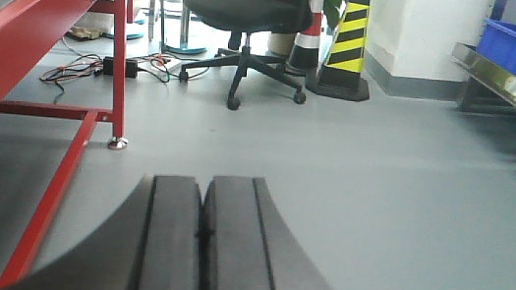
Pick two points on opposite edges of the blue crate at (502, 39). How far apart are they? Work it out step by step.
True size ≈ 17.8 cm
Edge pixels: (497, 63), (507, 23)
Size in pixels = √((507 − 497)² + (63 − 23)²) = 41 px
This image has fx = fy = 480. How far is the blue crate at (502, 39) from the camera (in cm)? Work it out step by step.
Distance from the camera = focal length × true size ÷ size in pixels = 480 × 17.8 ÷ 41 = 208.4 cm
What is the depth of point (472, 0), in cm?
231.2
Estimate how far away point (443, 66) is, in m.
2.465
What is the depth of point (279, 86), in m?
2.559
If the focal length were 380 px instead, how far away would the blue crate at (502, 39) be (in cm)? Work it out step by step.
Distance from the camera = focal length × true size ÷ size in pixels = 380 × 17.8 ÷ 41 = 165.0 cm
